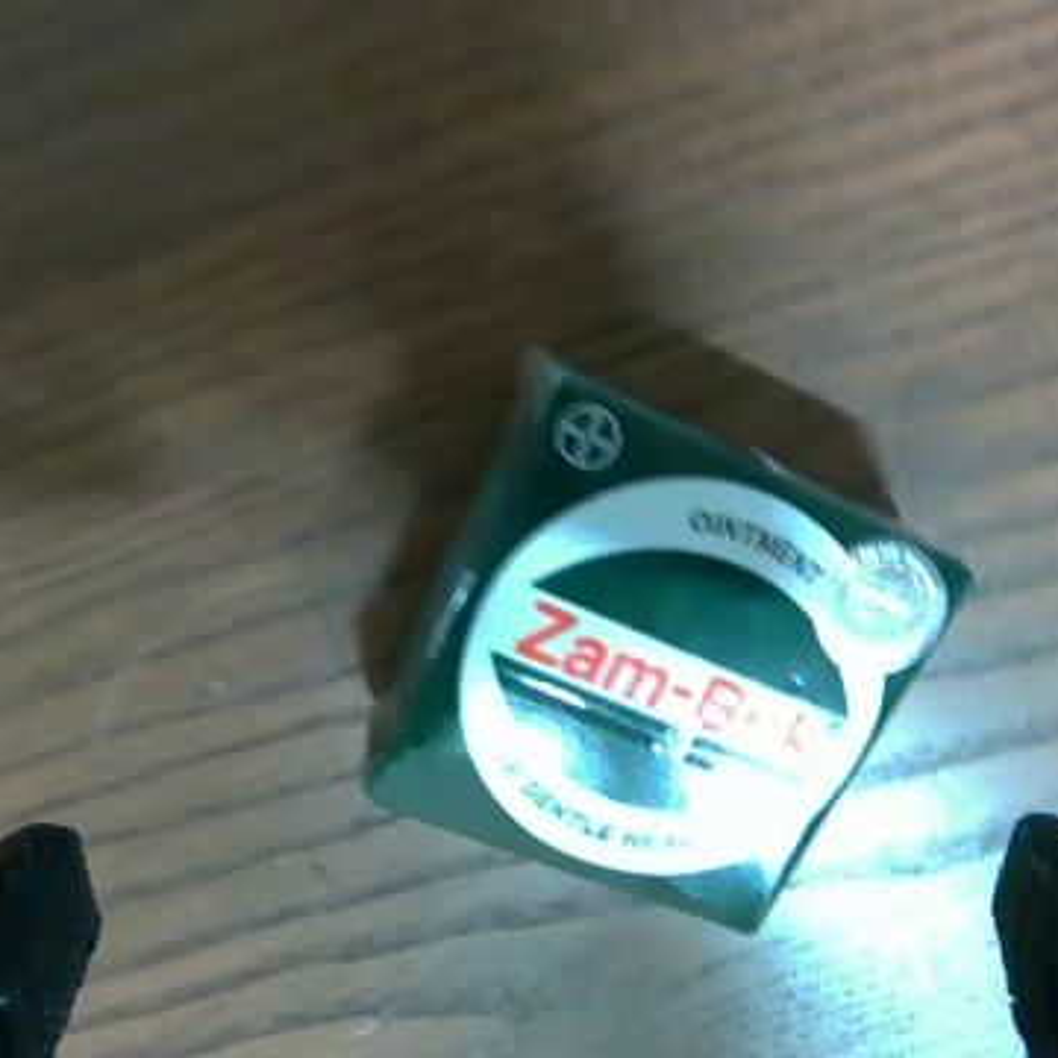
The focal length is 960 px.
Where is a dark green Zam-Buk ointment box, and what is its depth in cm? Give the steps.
Pixel: (686, 615)
Edge pixels: (567, 870), (758, 456)
Apparent size = √((758 − 567)² + (870 − 456)²) = 456 px
Actual size ≈ 6.2 cm
Distance = focal length × actual size / apparent size = 960 × 6.2 / 456 = 13.1 cm
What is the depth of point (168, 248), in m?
0.135
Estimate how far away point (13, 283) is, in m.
0.135
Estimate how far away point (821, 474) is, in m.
0.147
